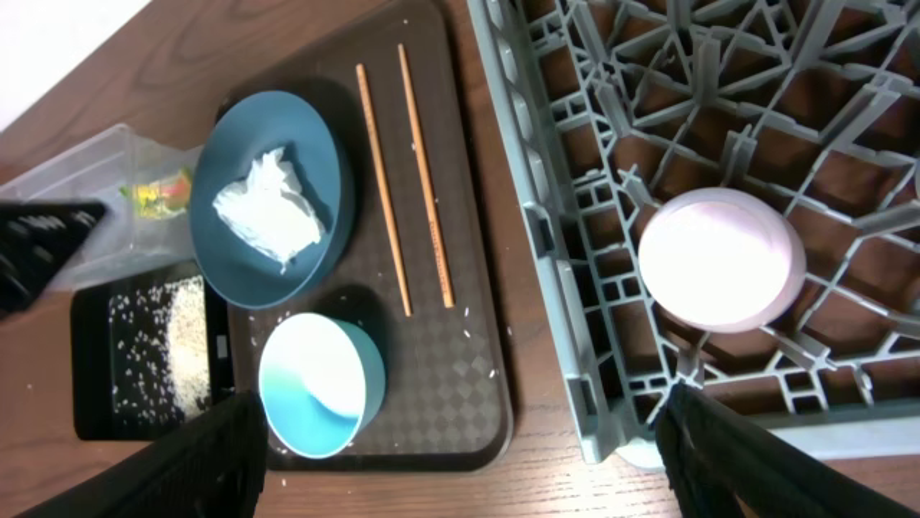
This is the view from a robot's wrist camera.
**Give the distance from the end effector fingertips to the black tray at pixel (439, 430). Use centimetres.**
Something like 30.9 centimetres.

